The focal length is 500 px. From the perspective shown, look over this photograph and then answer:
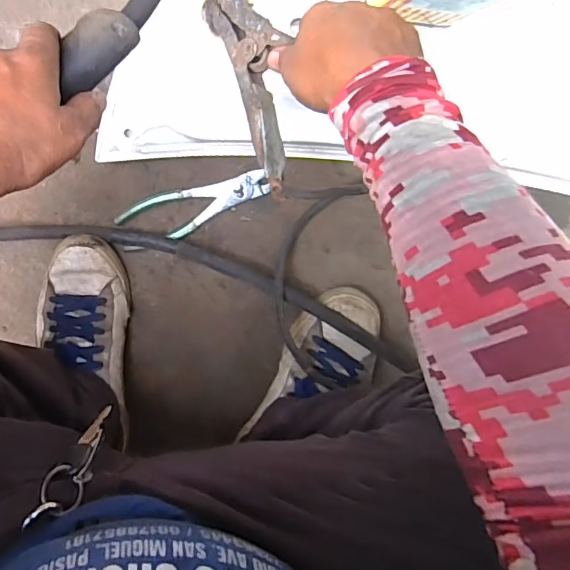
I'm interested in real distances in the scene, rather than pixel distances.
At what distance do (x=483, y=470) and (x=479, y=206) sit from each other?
0.355 feet

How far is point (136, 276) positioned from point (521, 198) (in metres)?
0.453

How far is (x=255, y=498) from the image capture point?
1.213 feet

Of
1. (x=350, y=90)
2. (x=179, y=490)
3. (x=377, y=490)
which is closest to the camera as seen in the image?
(x=350, y=90)

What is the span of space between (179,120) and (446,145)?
0.345m

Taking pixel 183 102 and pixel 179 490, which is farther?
pixel 183 102

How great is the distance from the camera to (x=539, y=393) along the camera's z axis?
0.212 meters

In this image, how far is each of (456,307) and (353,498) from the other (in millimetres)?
155

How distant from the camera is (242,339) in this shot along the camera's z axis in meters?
0.631

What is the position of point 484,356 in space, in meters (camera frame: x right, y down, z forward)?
(0.077, 0.026, 0.225)

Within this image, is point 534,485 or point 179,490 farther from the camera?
point 179,490

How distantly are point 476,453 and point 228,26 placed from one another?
35.8 cm

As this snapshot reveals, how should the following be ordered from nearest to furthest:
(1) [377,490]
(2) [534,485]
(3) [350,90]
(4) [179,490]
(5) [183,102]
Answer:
(2) [534,485]
(3) [350,90]
(1) [377,490]
(4) [179,490]
(5) [183,102]

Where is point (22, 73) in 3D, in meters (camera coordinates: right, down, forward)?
(-0.146, -0.117, 0.245)

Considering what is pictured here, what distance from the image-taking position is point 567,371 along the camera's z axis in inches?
8.20

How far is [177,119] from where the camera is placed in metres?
0.517

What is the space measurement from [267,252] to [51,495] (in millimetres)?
342

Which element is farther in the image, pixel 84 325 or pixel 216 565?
pixel 84 325

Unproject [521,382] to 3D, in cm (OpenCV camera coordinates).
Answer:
(8.6, 3.4, 21.6)

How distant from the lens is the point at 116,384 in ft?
1.843

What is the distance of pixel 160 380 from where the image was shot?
0.643m

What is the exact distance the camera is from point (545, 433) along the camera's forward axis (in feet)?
0.693

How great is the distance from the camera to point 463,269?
0.232 meters
